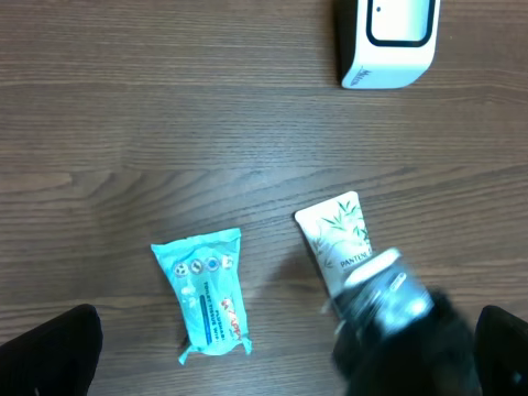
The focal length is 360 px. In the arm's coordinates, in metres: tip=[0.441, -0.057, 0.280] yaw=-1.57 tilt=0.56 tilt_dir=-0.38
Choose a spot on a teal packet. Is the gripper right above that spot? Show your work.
Teal packet: at (198, 259)
Spot straight below the gripper: (220, 248)
Error right in the image ~ -0.021 m
Error up in the image ~ -0.010 m
Image right, in the arm's axes = (cos(yaw), sin(yaw)) = (cos(-1.57), sin(-1.57)) = (0.001, -1.000)
Image up, in the arm's axes = (-sin(yaw), cos(yaw)) = (1.000, 0.001)
Move = error right * image right + error up * image up = -0.021 * (0.001, -1.000) + (-0.010) * (1.000, 0.001) = (-0.010, 0.021) m
New position = tip + move = (0.441, -0.057) + (-0.010, 0.021) = (0.431, -0.036) m
Length of the move = sqrt((-0.010)**2 + 0.021**2) = 0.023 m
Lined up (within 0.02 m)? 0.023 >= 0.02, so no
